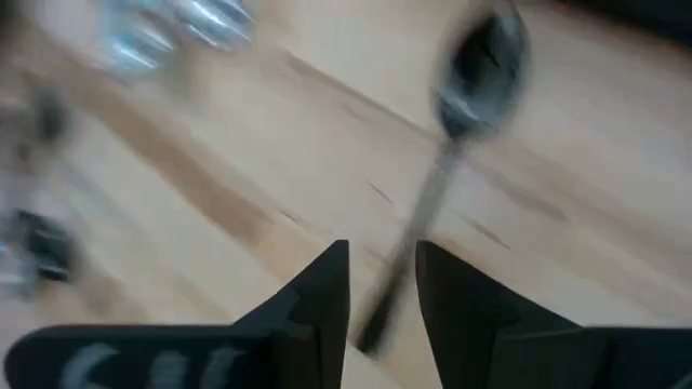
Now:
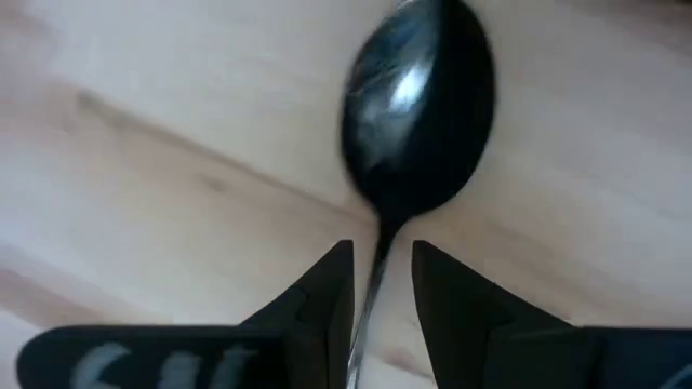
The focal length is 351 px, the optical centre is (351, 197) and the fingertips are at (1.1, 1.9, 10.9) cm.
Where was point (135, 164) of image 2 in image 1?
[307, 100]
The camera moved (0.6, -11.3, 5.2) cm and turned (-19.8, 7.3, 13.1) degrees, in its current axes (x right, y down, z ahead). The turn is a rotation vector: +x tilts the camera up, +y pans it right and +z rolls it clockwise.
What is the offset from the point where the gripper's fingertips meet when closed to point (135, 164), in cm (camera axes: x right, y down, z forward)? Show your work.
In image 1: (307, 100)
Lens distortion: small
Corrected for the turn = (307, 100) rotated by (19.8, -7.3, -13.1) degrees = (207, -34)
Shift in y = -34 − 164 = -198 px
Pixels from centre = -34 − 197 = -231 px
Depth = (focal length × move down − pixels from centre × move ahead) / shift = (351 × (-11.3) − (-231) × 5.2) / (-198) = (-3966.3 − (-1201.2)) / (-198) = -2765.1 / (-198) = 14.0 cm
Right of the camera = (x − centre x) × depth / focal length = (135 − 351) × 14.0 / 351 = -8.6 cm
Down from the camera = (y − centre y) × depth / focal length = (164 − 197) × 14.0 / 351 = -1.3 cm
From the fingertips = (right, down, depth) − fingertips = (-8.6, -1.3, 14.0) − (1.1, 1.9, 10.9) = (-9.7, -3.2, 3.1) cm
Would closing now pinch that exact spot? no
